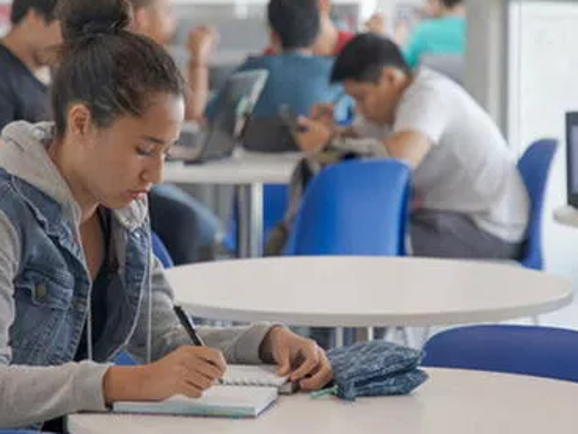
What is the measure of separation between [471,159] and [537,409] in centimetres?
315

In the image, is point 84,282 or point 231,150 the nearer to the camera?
point 84,282

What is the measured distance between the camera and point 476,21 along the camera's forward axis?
282 inches

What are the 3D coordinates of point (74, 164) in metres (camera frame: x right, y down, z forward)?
(-0.28, -0.07, 2.37)

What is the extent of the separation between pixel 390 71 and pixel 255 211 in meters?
0.70

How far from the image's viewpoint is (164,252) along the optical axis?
3.42 m

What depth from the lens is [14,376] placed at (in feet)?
7.23

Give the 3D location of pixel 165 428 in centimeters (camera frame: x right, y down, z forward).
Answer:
(-15, 25, 215)

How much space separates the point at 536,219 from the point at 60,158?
331 centimetres

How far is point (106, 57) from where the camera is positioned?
234cm

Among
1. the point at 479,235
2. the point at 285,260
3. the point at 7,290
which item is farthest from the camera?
the point at 479,235

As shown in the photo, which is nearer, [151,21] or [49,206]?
[49,206]

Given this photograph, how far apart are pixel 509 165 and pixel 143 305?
3.06m

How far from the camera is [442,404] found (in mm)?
2320

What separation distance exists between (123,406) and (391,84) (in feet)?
10.9

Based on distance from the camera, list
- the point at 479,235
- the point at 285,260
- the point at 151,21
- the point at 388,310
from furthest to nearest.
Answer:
the point at 151,21
the point at 479,235
the point at 285,260
the point at 388,310

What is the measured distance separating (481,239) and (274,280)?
2012 mm

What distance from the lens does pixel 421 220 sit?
17.8ft

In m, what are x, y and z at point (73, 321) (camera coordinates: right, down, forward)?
(-0.28, 0.14, 2.40)

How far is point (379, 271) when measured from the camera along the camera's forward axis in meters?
3.67

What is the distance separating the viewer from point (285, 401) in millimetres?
2325

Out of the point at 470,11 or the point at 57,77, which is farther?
the point at 470,11

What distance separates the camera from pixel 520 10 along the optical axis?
23.3 feet
